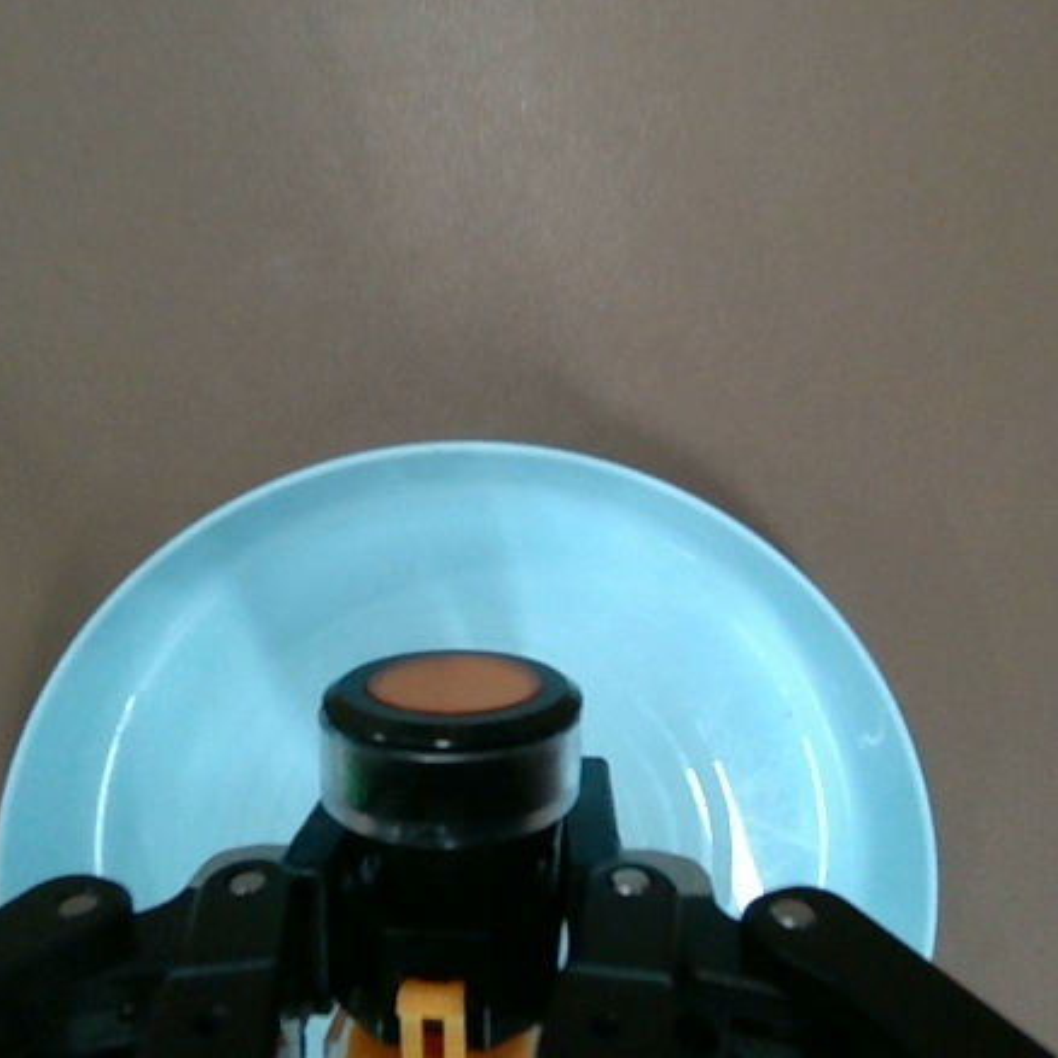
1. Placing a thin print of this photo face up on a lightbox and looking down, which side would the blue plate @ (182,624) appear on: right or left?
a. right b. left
b. left
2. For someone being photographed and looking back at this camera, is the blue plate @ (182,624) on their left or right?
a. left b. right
b. right
